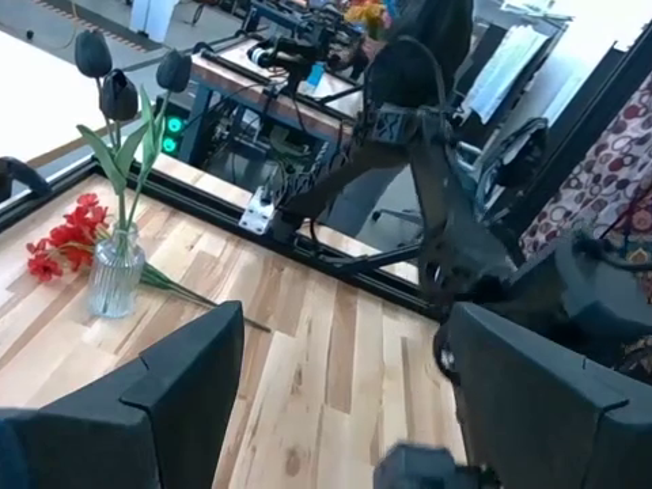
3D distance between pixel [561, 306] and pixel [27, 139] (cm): 90
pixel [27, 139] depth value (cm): 79
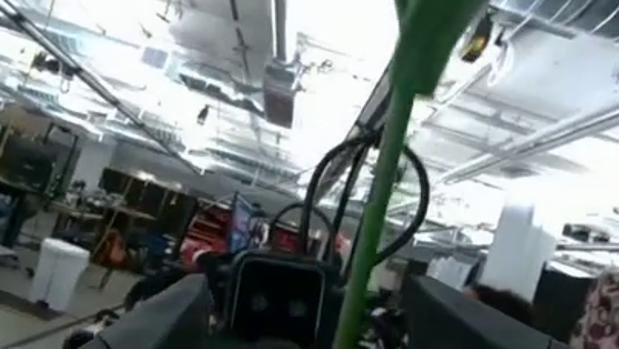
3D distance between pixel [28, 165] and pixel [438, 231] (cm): 434
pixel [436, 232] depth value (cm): 539
